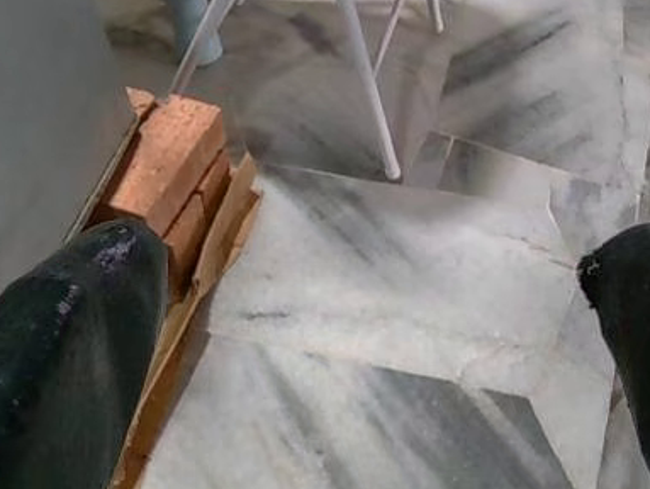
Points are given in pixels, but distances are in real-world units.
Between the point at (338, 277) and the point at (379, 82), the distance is 43 centimeters.
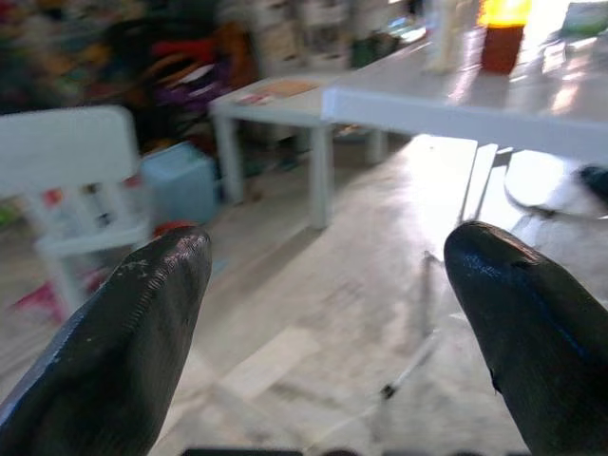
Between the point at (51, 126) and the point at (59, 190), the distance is 18 centimeters.
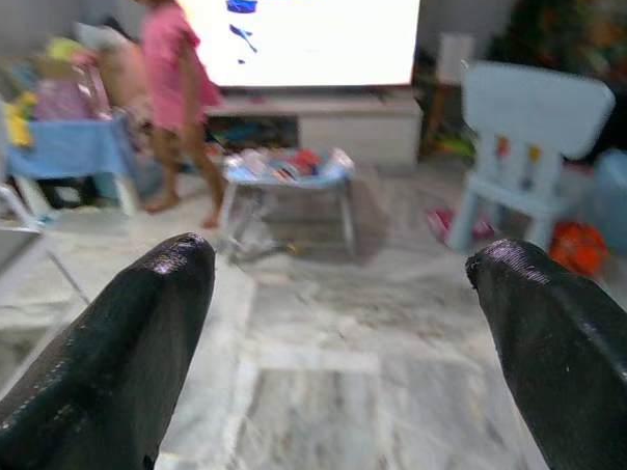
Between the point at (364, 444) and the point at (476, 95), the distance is 96 centimeters.
